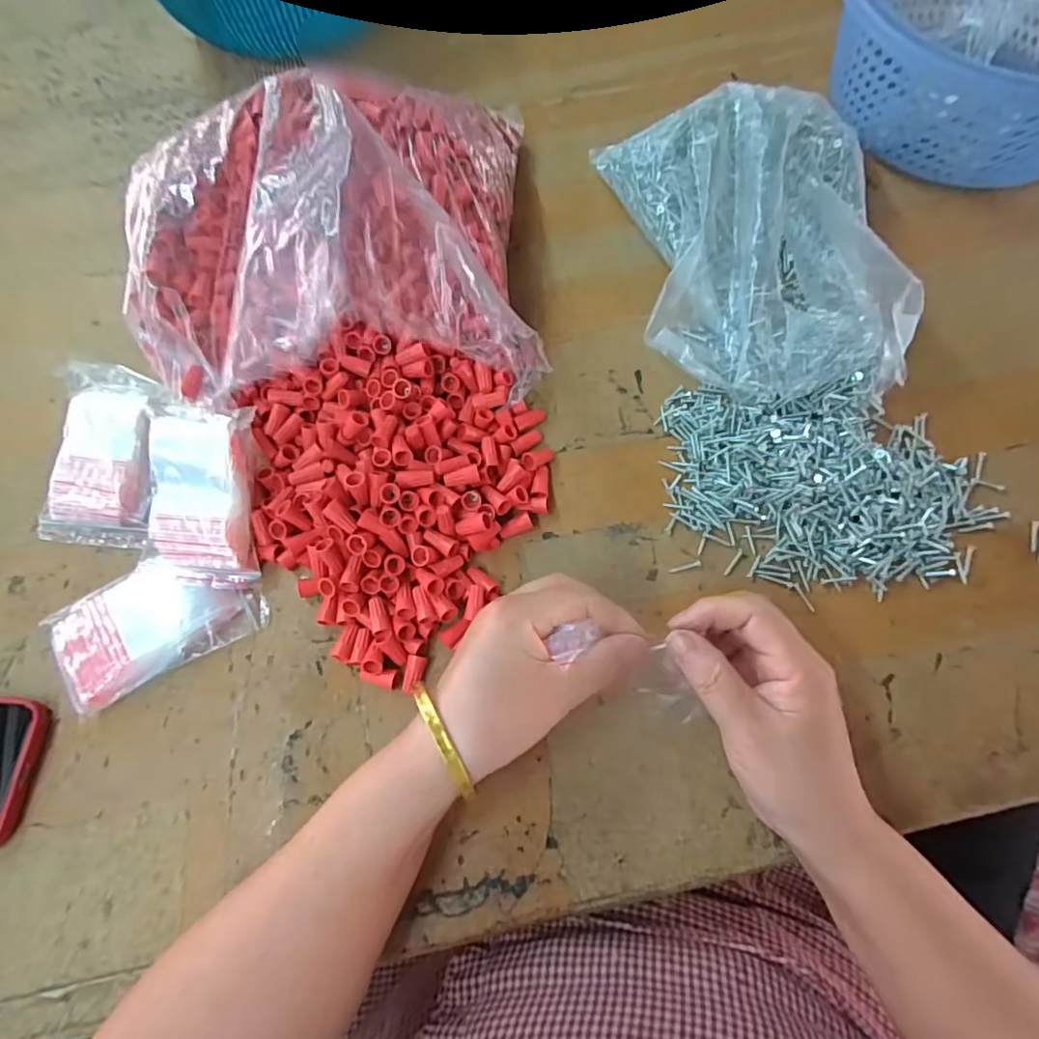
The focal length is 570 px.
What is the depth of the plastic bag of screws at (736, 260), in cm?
41.5
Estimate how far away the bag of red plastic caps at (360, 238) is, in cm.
40.7
